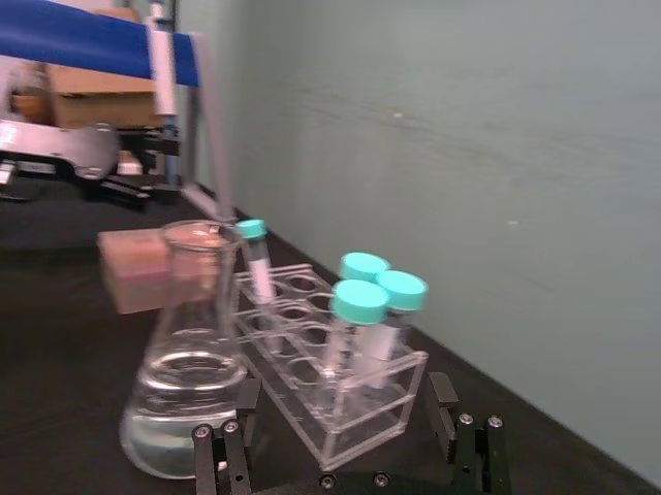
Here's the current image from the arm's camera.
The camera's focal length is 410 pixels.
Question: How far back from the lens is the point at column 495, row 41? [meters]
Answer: 0.703 meters

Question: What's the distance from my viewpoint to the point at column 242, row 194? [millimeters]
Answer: 1444 millimeters

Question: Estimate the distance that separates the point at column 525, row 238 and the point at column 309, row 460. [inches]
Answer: 23.2 inches

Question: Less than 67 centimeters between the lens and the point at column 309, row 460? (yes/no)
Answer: yes

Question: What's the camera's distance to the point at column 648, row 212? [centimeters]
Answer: 57.4 centimeters

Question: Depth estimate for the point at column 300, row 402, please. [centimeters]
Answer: 31.1 centimeters

